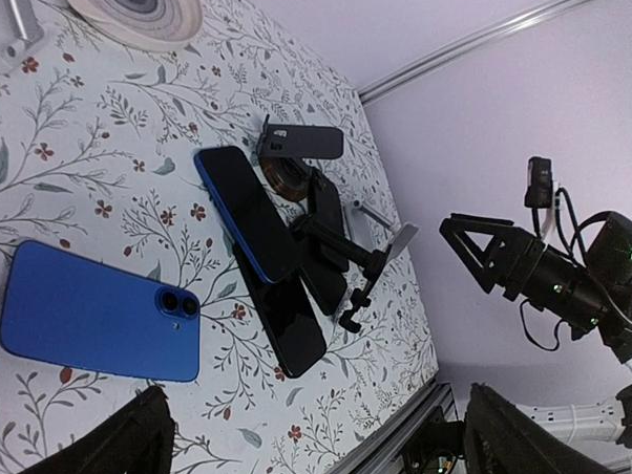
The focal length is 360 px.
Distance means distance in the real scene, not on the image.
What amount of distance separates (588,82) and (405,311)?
0.651 metres

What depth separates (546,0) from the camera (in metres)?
0.602

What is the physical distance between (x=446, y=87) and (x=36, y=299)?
873 mm

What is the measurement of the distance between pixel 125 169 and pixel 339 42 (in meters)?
0.608

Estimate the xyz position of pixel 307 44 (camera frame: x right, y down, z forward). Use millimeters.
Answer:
(-19, -406, 681)

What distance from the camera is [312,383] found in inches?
14.04

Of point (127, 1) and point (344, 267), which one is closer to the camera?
point (127, 1)

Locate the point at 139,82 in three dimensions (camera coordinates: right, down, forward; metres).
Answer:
(-0.167, -0.145, 0.289)

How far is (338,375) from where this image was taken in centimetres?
39.9

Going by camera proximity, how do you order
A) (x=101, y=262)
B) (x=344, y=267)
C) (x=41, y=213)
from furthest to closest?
(x=344, y=267), (x=101, y=262), (x=41, y=213)

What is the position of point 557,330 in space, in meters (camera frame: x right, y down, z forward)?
(0.490, 0.193, 0.596)

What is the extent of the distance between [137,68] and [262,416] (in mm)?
344

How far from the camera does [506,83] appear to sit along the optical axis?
69.3 cm

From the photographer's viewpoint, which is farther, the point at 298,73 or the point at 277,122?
the point at 298,73

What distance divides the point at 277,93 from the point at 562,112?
606 mm

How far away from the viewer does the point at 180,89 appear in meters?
0.333

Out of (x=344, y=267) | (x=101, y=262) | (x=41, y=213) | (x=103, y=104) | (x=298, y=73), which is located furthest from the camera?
(x=298, y=73)

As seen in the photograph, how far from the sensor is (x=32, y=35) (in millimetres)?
173

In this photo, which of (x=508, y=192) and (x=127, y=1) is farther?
(x=508, y=192)

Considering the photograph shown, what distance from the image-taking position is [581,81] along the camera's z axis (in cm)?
59.1

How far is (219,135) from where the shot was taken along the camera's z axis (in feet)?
1.197

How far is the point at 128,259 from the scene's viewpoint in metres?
0.236

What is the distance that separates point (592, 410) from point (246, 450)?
0.502m
